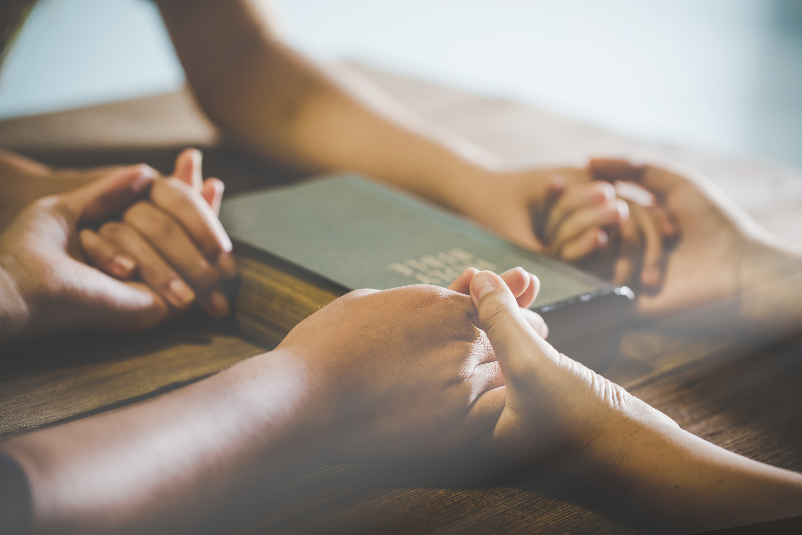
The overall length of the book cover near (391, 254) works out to 22.0 cm.
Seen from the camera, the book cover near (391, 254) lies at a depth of 43.9 cm.
